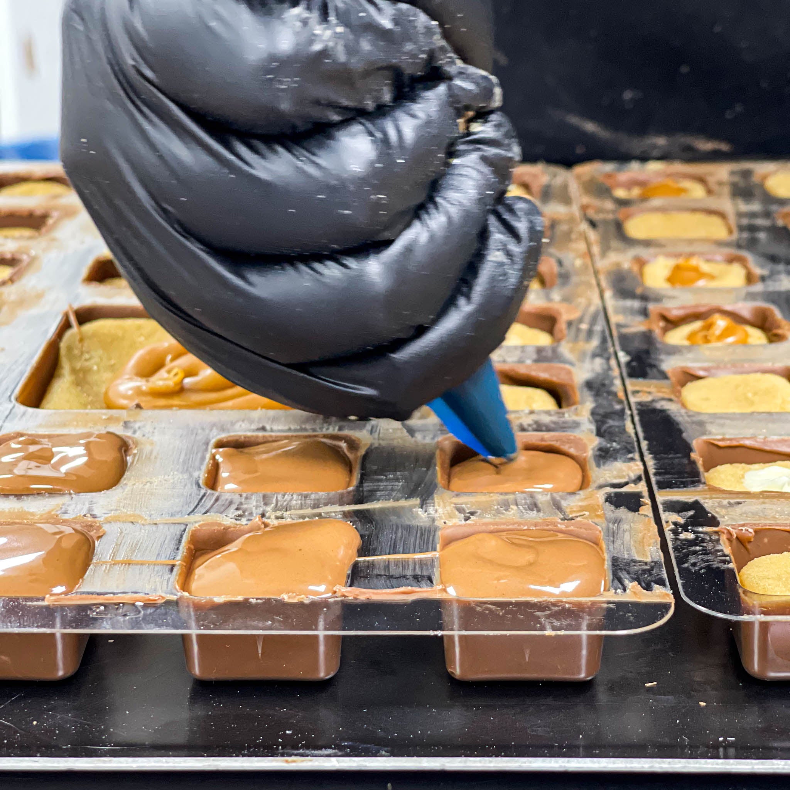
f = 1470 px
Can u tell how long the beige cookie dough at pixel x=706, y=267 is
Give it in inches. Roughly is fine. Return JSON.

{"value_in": 1}

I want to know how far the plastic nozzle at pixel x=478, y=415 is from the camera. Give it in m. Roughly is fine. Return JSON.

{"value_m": 0.30}

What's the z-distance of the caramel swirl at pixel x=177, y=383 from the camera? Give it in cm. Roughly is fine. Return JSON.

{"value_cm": 34}

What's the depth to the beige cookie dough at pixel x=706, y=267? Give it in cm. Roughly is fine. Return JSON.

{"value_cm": 40}

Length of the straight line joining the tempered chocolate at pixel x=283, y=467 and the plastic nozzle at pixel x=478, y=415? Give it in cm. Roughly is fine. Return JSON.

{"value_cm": 4}

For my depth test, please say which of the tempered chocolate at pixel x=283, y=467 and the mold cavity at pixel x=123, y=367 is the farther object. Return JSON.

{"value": "mold cavity"}

